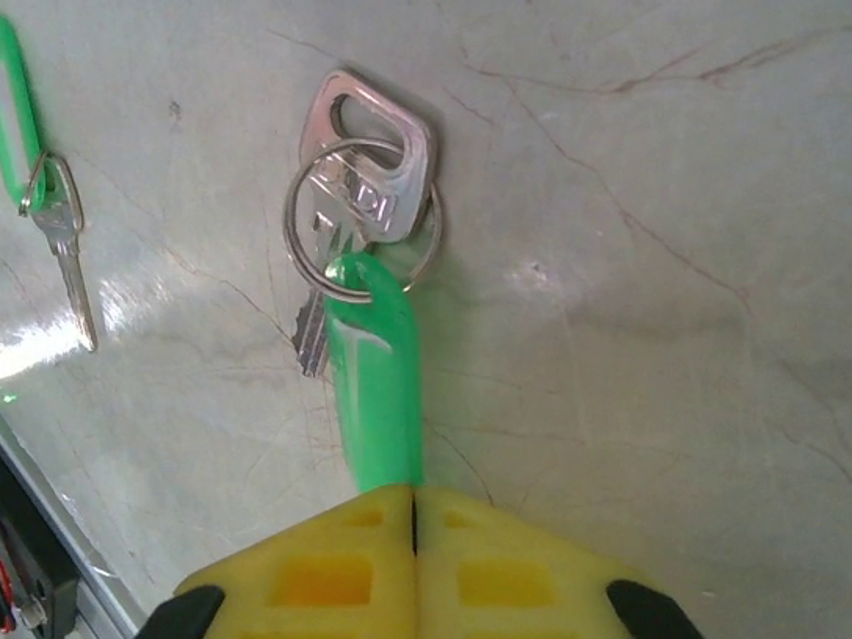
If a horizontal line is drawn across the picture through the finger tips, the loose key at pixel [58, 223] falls above it.
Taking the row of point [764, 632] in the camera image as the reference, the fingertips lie above it.
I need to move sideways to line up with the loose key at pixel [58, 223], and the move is 4 in left.
